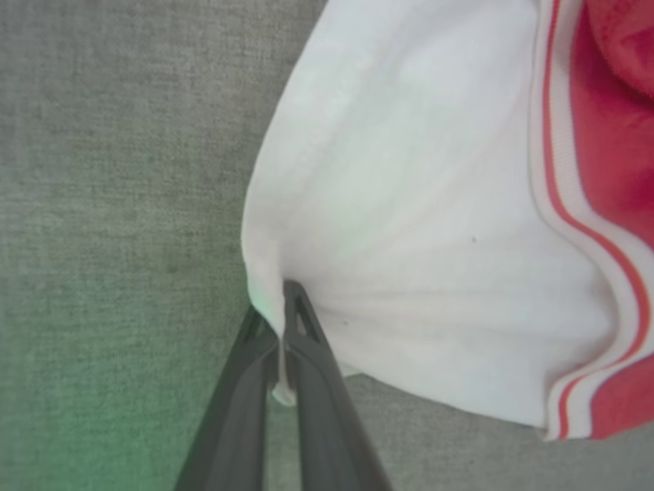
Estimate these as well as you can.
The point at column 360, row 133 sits 8.5 centimetres from the camera.
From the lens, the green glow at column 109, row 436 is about 7.6 centimetres away.
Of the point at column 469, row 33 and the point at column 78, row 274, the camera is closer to the point at column 78, row 274.
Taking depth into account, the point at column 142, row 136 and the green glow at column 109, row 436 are 7.3 centimetres apart.
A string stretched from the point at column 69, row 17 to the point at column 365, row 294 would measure 9.8 centimetres.
